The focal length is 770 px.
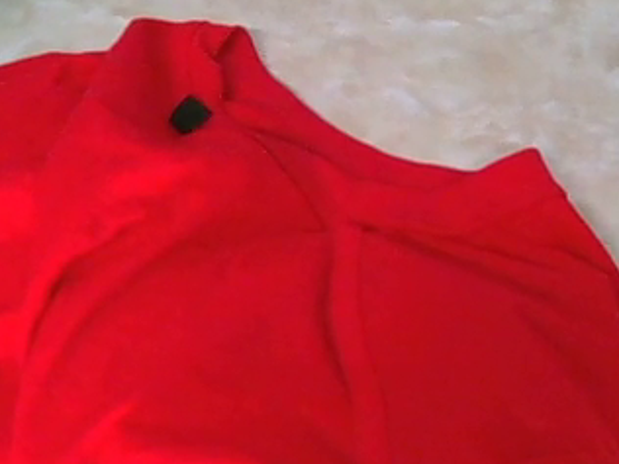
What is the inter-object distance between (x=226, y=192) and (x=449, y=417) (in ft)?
0.414

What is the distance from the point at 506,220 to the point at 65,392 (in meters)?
0.185

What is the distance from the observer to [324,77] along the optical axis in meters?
0.393

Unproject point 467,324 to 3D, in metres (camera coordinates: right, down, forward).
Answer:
(0.060, 0.035, 0.291)

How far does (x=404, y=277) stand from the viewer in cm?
30.7

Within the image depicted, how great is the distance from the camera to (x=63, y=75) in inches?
15.54

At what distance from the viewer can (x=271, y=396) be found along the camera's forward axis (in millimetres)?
269

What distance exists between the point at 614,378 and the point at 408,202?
4.28 inches

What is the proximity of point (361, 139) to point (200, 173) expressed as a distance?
0.088m

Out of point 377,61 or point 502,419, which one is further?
point 377,61

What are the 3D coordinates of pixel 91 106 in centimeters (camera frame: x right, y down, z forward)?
(-9.4, -5.3, 33.6)

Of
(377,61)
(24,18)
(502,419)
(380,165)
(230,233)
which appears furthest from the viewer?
(24,18)

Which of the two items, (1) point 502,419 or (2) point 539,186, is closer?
(1) point 502,419

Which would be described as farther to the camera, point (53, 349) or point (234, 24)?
point (234, 24)

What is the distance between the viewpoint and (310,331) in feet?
0.956

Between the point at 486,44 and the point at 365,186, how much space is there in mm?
111

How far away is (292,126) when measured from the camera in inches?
14.34

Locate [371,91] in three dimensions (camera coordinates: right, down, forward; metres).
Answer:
(0.030, -0.068, 0.382)

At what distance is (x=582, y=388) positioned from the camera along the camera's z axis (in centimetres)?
27.1

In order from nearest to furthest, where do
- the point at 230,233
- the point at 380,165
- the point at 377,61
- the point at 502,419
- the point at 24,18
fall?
the point at 502,419
the point at 230,233
the point at 380,165
the point at 377,61
the point at 24,18

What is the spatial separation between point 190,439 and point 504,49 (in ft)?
0.805

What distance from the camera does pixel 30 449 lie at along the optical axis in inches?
10.34

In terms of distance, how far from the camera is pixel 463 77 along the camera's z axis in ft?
1.244
